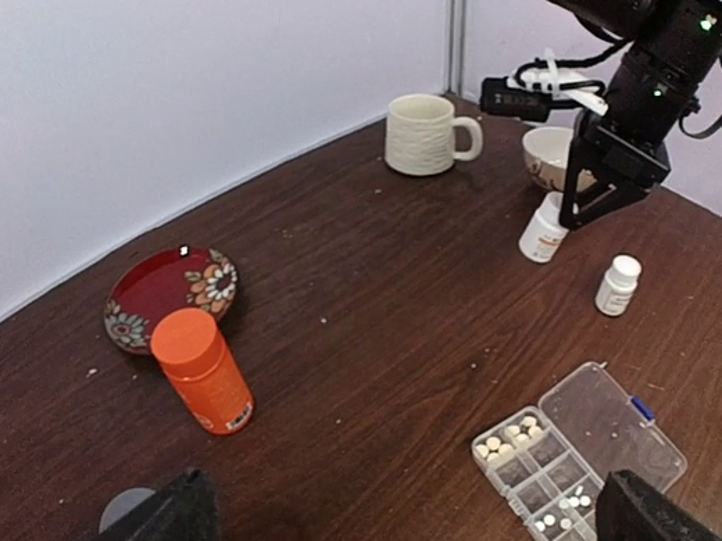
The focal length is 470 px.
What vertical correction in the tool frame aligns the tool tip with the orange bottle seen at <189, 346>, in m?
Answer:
0.088 down
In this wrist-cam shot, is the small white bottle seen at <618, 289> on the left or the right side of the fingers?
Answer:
right
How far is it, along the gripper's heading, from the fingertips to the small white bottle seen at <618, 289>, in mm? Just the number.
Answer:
316
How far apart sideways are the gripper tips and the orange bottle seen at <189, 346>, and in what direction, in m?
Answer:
0.152 to the left
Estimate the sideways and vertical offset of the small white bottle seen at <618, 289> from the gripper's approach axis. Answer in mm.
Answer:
205 to the right / 112 down
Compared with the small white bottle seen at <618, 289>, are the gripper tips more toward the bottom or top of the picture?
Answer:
bottom
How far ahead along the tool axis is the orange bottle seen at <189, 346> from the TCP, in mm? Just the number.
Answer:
182
